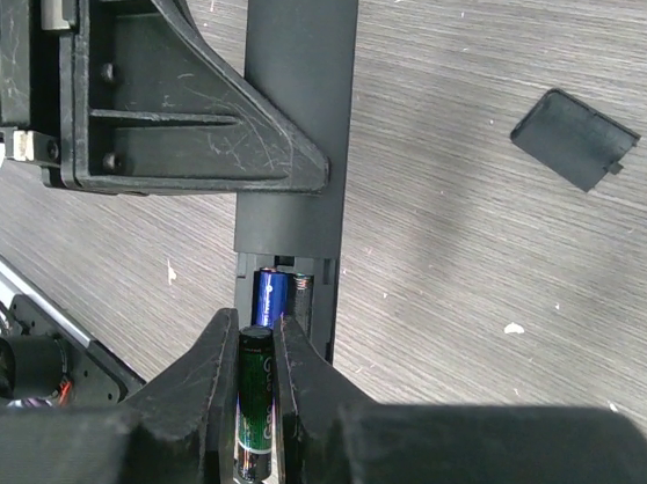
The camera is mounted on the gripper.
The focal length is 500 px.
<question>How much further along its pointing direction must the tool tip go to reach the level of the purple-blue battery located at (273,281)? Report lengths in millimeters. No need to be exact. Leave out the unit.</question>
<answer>27</answer>
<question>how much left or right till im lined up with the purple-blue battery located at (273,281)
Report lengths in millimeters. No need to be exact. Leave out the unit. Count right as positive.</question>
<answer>+5</answer>
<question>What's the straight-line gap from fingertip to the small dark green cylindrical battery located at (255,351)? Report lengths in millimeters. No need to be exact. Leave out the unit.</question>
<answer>23</answer>
